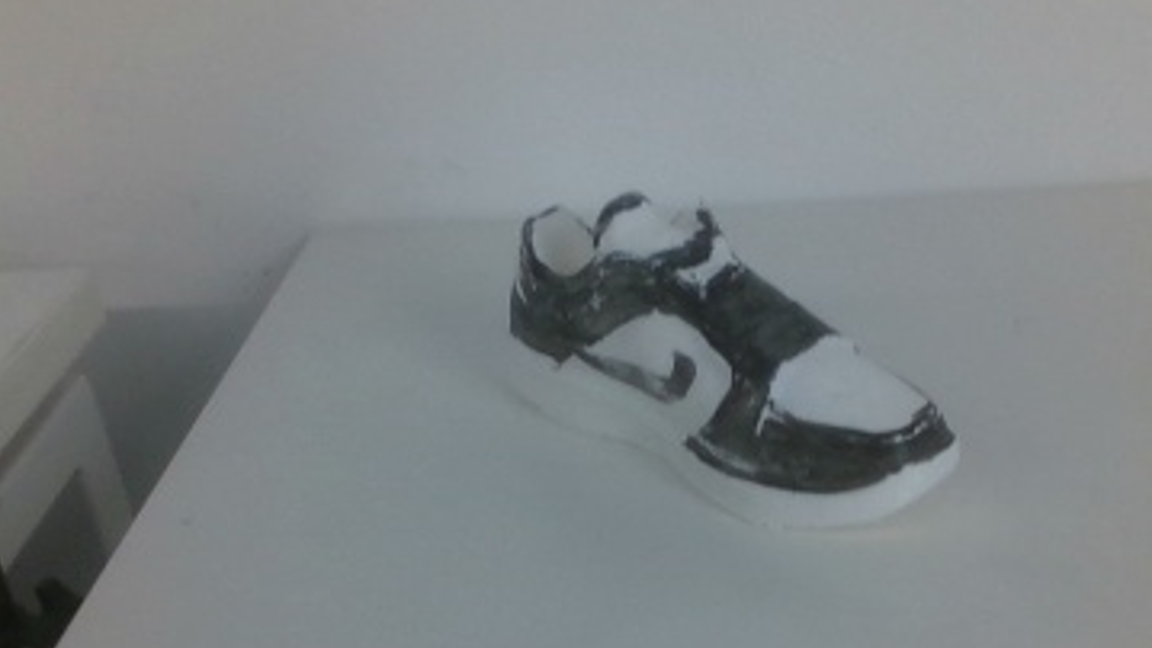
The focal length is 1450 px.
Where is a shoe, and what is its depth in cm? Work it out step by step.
Position in the image: (723, 367)
Edge pixels: (674, 469), (771, 285)
Apparent size = √((771 − 674)² + (469 − 285)²) = 208 px
Physical size ≈ 6.3 cm
Depth = focal length × physical size / apparent size = 1450 × 6.3 / 208 = 43.9 cm
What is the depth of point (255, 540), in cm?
44.8
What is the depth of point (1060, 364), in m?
0.495
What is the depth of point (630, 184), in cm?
64.3
